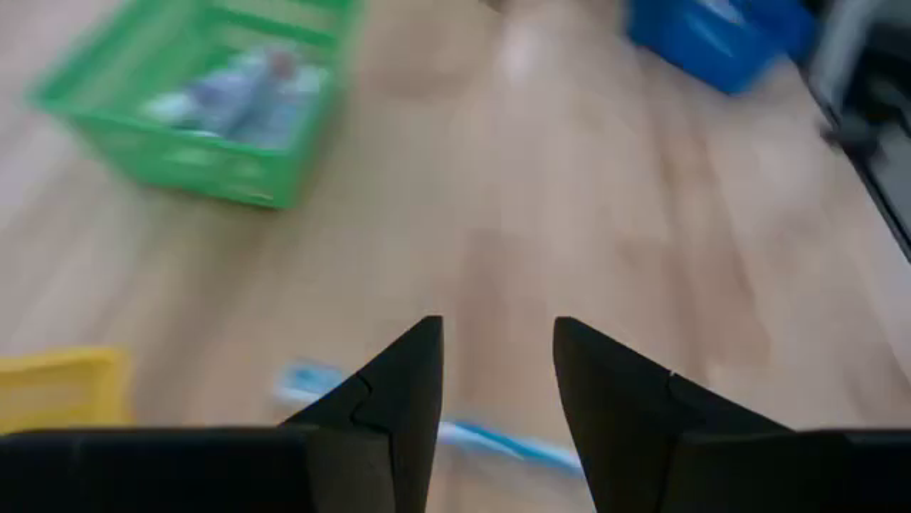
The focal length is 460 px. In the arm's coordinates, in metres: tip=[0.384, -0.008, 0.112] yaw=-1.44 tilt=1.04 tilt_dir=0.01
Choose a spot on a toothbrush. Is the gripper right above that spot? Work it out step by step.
Toothbrush: at (484, 441)
Spot straight below the gripper: (427, 471)
Error right in the image ≈ 0.024 m
Error up in the image ≈ 0.011 m
Image right, in the arm's axes = (cos(yaw), sin(yaw)) = (cos(-1.44), sin(-1.44)) = (0.130, -0.991)
Image up, in the arm's axes = (-sin(yaw), cos(yaw)) = (0.991, 0.130)
Move = error right × image right + error up × image up = 0.024 × (0.130, -0.991) + 0.011 × (0.991, 0.130) = (0.014, -0.022) m
New position = tip + move = (0.384, -0.008) + (0.014, -0.022) = (0.398, -0.030) m
Distance to move = √(0.014² + (-0.022)²) = 0.026 m
Lined up (within 0.02 m)? 0.026 ≥ 0.02, so no
